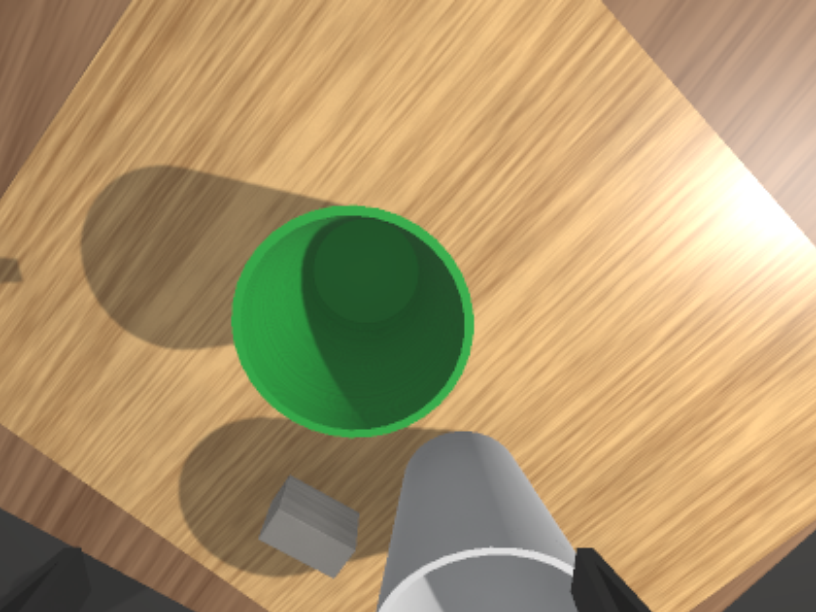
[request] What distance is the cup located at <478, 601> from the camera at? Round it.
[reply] 11 inches, roughly.
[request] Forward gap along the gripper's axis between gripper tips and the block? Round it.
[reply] Close to 6 inches.
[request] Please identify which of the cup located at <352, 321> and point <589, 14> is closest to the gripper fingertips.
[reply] Closer one's the cup located at <352, 321>.
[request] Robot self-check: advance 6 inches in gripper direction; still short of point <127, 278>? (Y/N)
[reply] Y
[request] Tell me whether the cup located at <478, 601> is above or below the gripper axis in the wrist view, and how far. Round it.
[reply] The cup located at <478, 601> is 6 inches down.
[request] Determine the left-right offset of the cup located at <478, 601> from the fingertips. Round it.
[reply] Close to 2 inches right.
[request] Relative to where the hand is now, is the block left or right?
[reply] Pretty sure it's left.
